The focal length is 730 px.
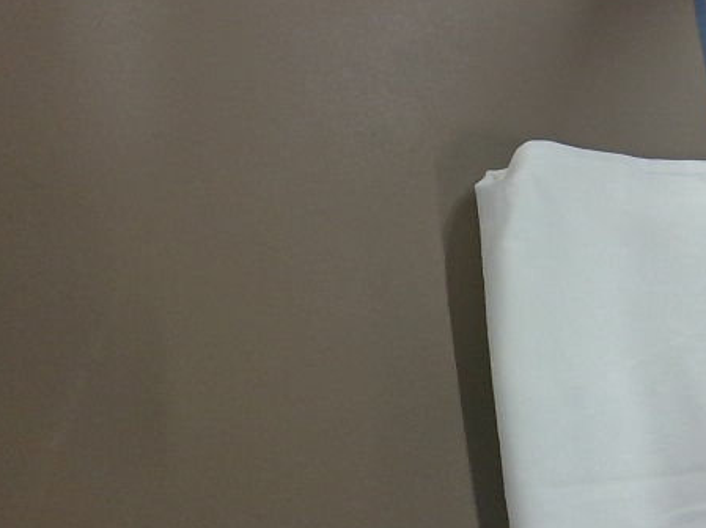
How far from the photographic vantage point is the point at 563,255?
1.071 ft

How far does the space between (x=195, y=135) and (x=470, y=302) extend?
0.134 metres

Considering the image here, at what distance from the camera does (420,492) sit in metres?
0.278

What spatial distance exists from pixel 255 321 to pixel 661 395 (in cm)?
18.6

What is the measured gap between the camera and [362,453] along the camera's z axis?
275 millimetres

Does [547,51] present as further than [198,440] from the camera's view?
Yes

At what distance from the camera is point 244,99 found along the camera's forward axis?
1.007 ft

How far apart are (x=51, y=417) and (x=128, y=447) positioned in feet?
0.090

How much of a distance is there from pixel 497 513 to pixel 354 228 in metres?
0.128

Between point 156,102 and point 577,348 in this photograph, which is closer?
point 156,102

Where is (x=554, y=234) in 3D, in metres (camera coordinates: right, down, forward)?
(0.089, -0.013, 0.326)

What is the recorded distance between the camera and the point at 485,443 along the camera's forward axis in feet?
0.967

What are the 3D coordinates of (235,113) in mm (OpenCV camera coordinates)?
(-49, -62, 303)

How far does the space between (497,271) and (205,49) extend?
0.503ft

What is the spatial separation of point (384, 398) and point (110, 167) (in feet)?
0.452

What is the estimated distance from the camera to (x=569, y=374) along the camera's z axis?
31.2cm

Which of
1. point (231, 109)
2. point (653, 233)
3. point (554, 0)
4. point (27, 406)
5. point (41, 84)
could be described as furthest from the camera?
point (554, 0)

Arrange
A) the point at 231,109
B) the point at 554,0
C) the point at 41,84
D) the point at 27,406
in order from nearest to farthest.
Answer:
the point at 27,406, the point at 41,84, the point at 231,109, the point at 554,0

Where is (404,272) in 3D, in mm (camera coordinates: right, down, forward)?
(22, 4, 307)

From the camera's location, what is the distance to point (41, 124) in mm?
274

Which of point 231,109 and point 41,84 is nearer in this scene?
point 41,84

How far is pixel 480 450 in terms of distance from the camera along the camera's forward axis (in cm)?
29.3

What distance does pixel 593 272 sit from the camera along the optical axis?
333mm
